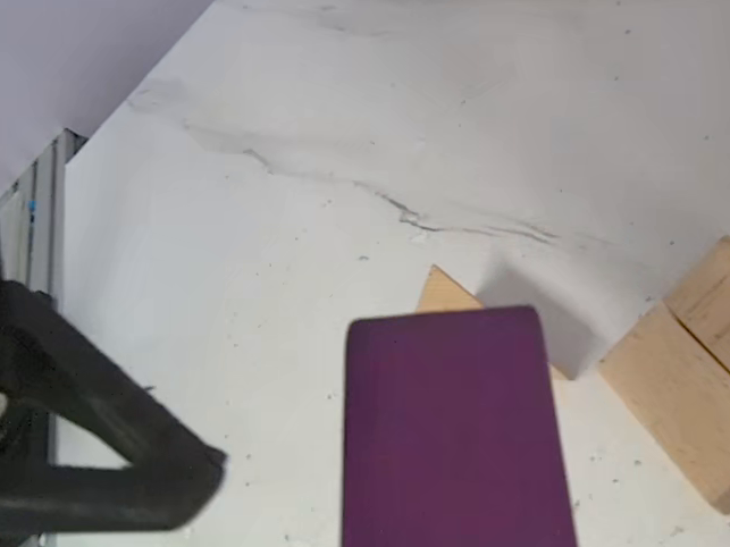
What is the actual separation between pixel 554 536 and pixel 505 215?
0.25m

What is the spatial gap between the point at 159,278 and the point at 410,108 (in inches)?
8.27

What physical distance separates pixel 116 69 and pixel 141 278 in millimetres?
278

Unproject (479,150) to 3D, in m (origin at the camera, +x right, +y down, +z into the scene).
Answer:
(0.057, -0.054, 0.366)

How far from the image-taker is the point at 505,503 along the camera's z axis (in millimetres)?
95

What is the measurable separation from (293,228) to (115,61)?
1.252 ft

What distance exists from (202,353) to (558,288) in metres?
0.23

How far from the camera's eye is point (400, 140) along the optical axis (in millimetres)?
415

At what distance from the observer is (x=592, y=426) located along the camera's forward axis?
258 mm

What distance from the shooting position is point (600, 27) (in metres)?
0.35

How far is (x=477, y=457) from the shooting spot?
0.10 meters

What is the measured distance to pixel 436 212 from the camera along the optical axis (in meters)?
0.37

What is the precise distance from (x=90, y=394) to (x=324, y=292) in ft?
0.81

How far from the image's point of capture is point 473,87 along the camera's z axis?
0.39m

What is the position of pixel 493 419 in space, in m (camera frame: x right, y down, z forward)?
(0.018, 0.019, 0.102)

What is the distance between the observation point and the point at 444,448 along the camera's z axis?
0.10m

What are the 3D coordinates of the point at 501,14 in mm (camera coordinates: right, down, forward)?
(75, -127, 406)

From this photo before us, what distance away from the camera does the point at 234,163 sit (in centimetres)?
53.1
